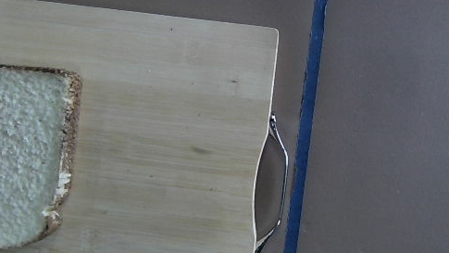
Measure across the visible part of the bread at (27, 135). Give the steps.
Physical size ≈ 13.8 cm
Opposite edges: (27, 67), (27, 243)
Apparent size = 243 − 67 = 176 px
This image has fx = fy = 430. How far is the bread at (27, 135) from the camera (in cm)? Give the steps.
Depth = focal length × physical size / apparent size = 430 × 13.8 / 176 = 33.7 cm
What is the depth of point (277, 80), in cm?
34.6
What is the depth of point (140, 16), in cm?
33.6
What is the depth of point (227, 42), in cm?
33.5
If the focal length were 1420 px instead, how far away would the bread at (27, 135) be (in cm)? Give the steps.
Depth = focal length × physical size / apparent size = 1420 × 13.8 / 176 = 111.3 cm
